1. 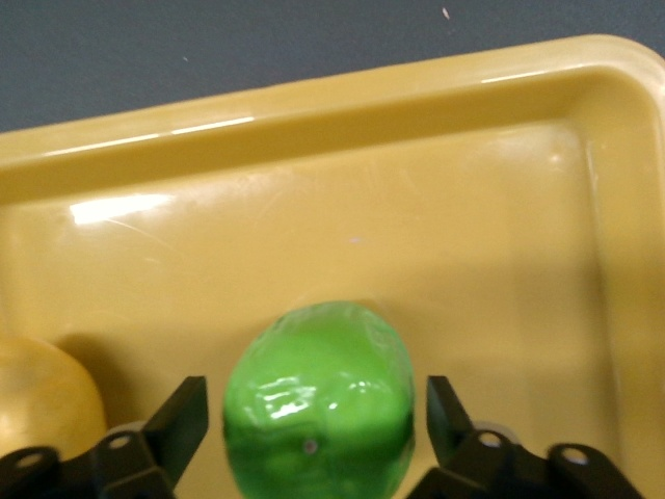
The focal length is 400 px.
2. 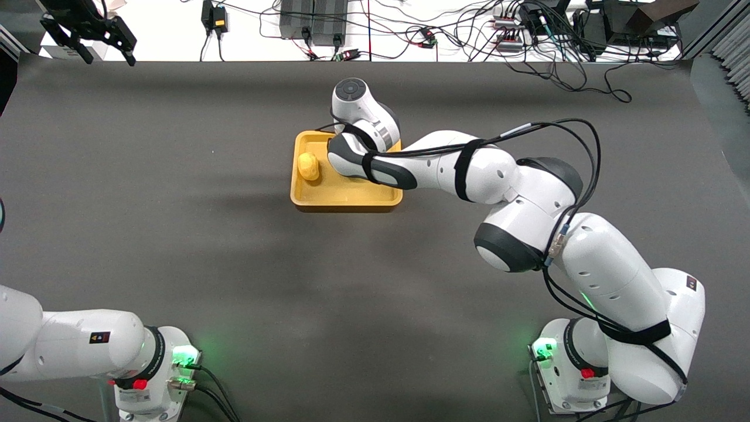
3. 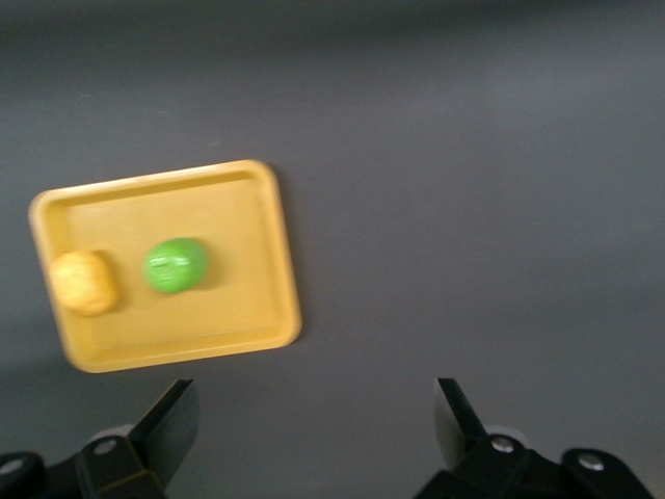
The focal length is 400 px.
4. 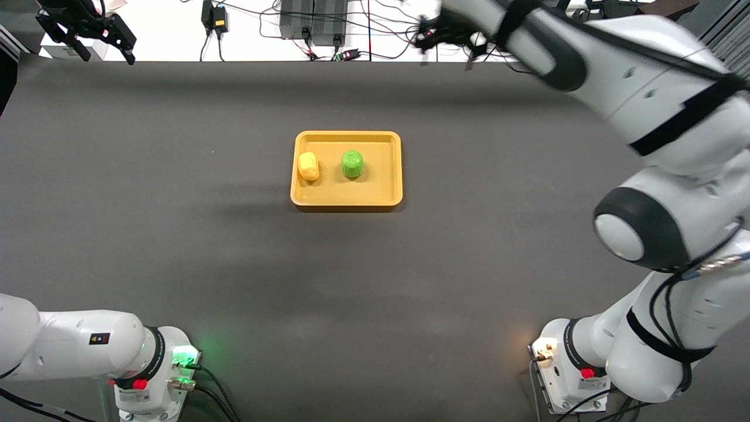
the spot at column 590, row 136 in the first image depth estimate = 170 millimetres
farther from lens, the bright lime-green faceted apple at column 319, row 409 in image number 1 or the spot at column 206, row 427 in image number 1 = the spot at column 206, row 427 in image number 1
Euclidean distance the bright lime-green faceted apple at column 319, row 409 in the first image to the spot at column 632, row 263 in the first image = 141 millimetres
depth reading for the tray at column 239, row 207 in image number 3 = 561 millimetres
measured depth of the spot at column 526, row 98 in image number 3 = 548 millimetres
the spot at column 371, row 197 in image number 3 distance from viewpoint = 564 millimetres
